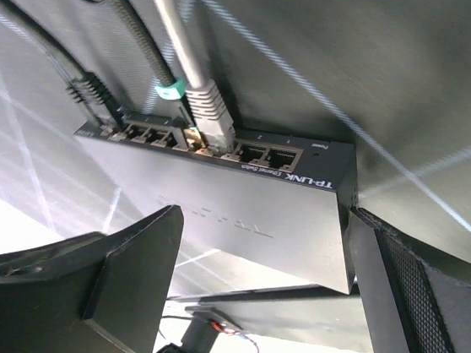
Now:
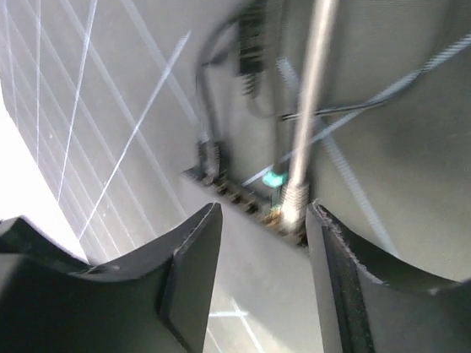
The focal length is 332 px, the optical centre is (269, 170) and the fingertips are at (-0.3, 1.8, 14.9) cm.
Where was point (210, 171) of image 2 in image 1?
[102, 117]
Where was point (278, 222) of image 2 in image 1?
[205, 147]
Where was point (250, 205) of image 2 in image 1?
[167, 139]
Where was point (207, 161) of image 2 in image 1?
[91, 106]
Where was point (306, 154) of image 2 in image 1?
[186, 32]
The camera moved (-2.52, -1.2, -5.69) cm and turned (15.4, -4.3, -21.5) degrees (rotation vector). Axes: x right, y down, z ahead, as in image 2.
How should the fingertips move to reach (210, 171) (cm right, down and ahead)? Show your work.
In image 1: (102, 117)
Lens distortion: small
Corrected for the turn = (102, 117) rotated by (-15.4, 4.3, 21.5) degrees = (149, 155)
Disparity in x = 149 − 210 = -61 px
Pixels from centre = 149 − 269 = -120 px
Depth = (focal length × move right − pixels from centre × move ahead) ÷ disparity = (332 × (-2.52) − (-120) × (-5.69)) ÷ (-61) = (-836.64 − 682.8) ÷ (-61) = -1519.44 ÷ (-61) = 24.9 cm
Right of the camera = (x − centre x) × depth ÷ focal length = (210 − 269) × 24.9 ÷ 332 = -4.4 cm
Down from the camera = (y − centre y) × depth ÷ focal length = (171 − 170) × 24.9 ÷ 332 = 0.1 cm
Offset = (right, down, depth) − fingertips = (-4.4, 0.1, 24.9) − (-0.3, 1.8, 14.9) = (-4.1, -1.7, 10.0) cm
Between the fingers? no
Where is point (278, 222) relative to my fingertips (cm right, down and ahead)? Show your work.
In image 1: (205, 147)
Lens distortion: small
Corrected for the turn = (205, 147) rotated by (-15.4, 4.3, 21.5) degrees = (226, 217)
Disparity in x = 226 − 278 = -52 px
Pixels from centre = 226 − 269 = -43 px
Depth = (focal length × move right − pixels from centre × move ahead) ÷ disparity = (332 × (-2.52) − (-43) × (-5.69)) ÷ (-52) = (-836.64 − 244.67) ÷ (-52) = -1081.31 ÷ (-52) = 20.8 cm
Right of the camera = (x − centre x) × depth ÷ focal length = (278 − 269) × 20.8 ÷ 332 = 0.6 cm
Down from the camera = (y − centre y) × depth ÷ focal length = (222 − 170) × 20.8 ÷ 332 = 3.3 cm
Offset = (right, down, depth) − fingertips = (0.6, 3.3, 20.8) − (-0.3, 1.8, 14.9) = (0.9, 1.5, 5.9) cm
Between the fingers? no
